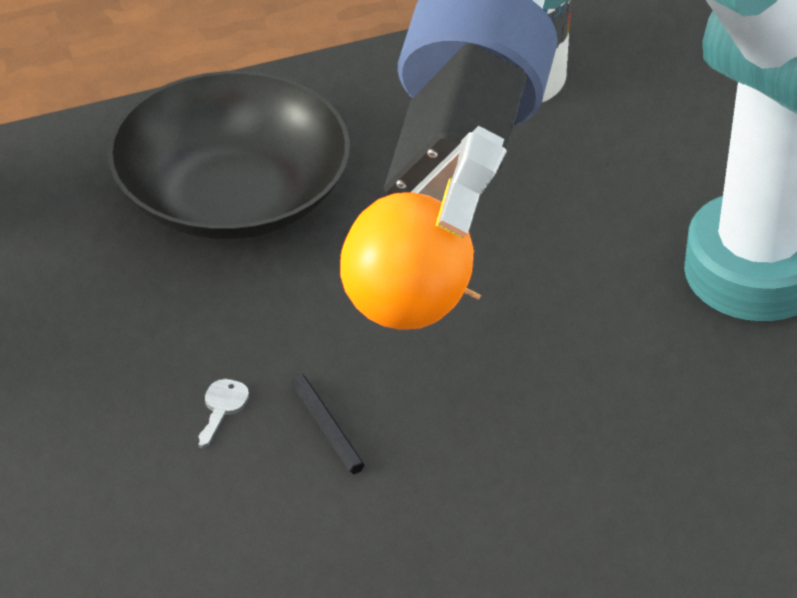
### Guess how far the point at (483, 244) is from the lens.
1.46 m

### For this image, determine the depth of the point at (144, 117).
1.50 m

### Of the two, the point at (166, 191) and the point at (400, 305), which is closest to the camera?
the point at (400, 305)

